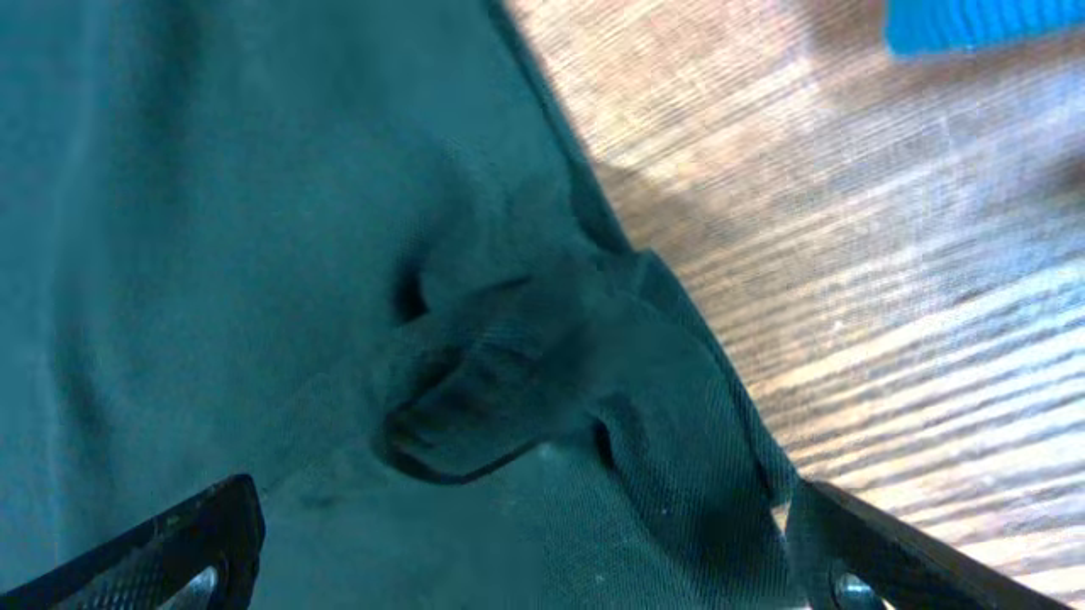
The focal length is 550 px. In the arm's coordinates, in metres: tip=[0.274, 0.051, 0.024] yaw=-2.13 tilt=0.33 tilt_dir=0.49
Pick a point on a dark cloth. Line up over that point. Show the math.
Dark cloth: at (370, 322)
Going straight down, the gripper lands at: (577, 421)
Error right in the image ≈ -0.054 m
Error up in the image ≈ 0.017 m
Image right, in the arm's axes = (cos(yaw), sin(yaw)) = (cos(-2.13), sin(-2.13)) = (-0.531, -0.848)
Image up, in the arm's axes = (-sin(yaw), cos(yaw)) = (0.848, -0.531)
Move = error right * image right + error up * image up = -0.054 * (-0.531, -0.848) + 0.017 * (0.848, -0.531) = (0.043, 0.037) m
Goal = tip + move = (0.274, 0.051) + (0.043, 0.037) = (0.317, 0.088) m
Length of the move = sqrt(0.043^2 + 0.037^2) = 0.057 m
Already lined up (within 0.02 m)? 0.057 >= 0.02, so no
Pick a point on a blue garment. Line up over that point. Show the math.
Blue garment: at (933, 26)
Going straight down, the gripper lands at: (577, 421)
Error right in the image ≈ 0.053 m
Error up in the image ≈ 0.076 m
Image right, in the arm's axes = (cos(yaw), sin(yaw)) = (cos(-2.13), sin(-2.13)) = (-0.531, -0.848)
Image up, in the arm's axes = (-sin(yaw), cos(yaw)) = (0.848, -0.531)
Move = error right * image right + error up * image up = 0.053 * (-0.531, -0.848) + 0.076 * (0.848, -0.531) = (0.036, -0.085) m
Goal = tip + move = (0.274, 0.051) + (0.036, -0.085) = (0.310, -0.034) m
Length of the move = sqrt(0.036^2 + (-0.085)^2) = 0.092 m
Already lined up (within 0.02 m)? 0.092 >= 0.02, so no
